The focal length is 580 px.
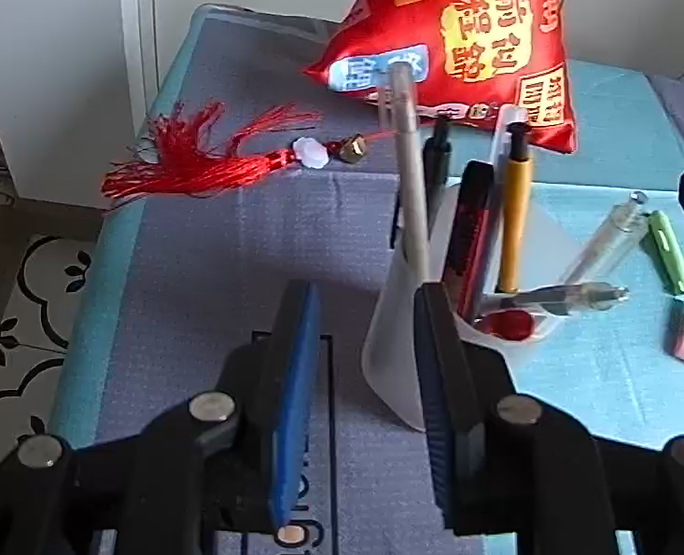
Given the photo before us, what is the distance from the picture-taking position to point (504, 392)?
3.63 inches

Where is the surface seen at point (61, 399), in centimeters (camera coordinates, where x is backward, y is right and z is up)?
(-24.1, -12.9, -6.2)

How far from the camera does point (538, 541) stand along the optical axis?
60mm

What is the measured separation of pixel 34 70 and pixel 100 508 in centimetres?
74.0

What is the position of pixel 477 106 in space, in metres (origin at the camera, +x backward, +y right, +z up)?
(-0.350, 0.087, 0.108)

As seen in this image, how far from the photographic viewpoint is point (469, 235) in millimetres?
225

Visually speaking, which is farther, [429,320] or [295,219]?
[295,219]

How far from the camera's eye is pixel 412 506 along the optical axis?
239 mm

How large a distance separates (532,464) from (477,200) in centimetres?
16.0

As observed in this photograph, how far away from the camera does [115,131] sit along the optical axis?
73.1 cm

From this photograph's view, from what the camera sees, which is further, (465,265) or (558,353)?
(558,353)

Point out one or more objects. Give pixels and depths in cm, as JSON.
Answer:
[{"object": "blue-grey cloth", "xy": [605, 386], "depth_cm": 28.6}, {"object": "white translucent pen cup", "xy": [395, 339], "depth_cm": 22.9}, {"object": "green pen", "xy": [667, 251], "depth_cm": 33.9}, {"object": "yellow pen", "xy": [516, 214], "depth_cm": 21.8}, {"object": "red pyramid cushion", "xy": [465, 32], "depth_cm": 30.2}, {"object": "red tassel", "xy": [203, 162], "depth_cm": 33.5}]

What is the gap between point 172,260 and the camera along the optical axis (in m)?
0.295

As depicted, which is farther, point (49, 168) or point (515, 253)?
point (49, 168)

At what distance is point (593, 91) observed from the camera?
1.495 feet

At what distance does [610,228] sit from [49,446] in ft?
0.569

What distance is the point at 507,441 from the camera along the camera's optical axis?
0.081m

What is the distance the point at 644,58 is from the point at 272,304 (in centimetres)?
69.9
